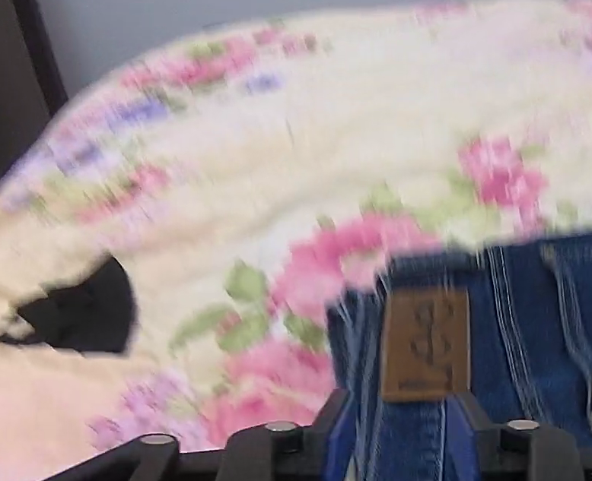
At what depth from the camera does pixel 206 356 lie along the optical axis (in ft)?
1.329

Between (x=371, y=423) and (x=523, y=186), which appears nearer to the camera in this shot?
(x=371, y=423)

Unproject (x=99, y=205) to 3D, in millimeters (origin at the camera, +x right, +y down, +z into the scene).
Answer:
(-225, -40, 616)

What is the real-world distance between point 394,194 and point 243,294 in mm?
172

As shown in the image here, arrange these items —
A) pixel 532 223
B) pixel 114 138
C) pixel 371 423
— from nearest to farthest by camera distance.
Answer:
pixel 371 423, pixel 532 223, pixel 114 138

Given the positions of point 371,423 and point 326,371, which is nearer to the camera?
point 371,423

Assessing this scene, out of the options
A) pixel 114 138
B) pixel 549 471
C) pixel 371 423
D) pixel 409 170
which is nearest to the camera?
pixel 549 471

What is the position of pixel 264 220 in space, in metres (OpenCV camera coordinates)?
(-0.030, -0.018, 0.529)

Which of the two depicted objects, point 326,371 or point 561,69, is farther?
point 561,69

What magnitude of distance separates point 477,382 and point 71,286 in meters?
0.378

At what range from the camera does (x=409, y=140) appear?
1.953 feet

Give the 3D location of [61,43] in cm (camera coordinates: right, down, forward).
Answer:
(-107.3, -86.6, 226.9)

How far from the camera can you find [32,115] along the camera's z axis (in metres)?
2.249

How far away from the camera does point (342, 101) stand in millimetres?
714

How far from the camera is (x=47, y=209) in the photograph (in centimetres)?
63.5

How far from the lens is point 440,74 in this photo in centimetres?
73.0

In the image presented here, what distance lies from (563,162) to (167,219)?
398 mm

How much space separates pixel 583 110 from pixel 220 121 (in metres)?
0.458

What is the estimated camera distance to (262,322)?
422mm

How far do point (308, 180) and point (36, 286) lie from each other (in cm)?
29.3

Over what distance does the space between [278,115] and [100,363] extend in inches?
16.10

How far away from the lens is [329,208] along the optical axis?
0.525 meters

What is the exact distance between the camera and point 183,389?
38.4cm
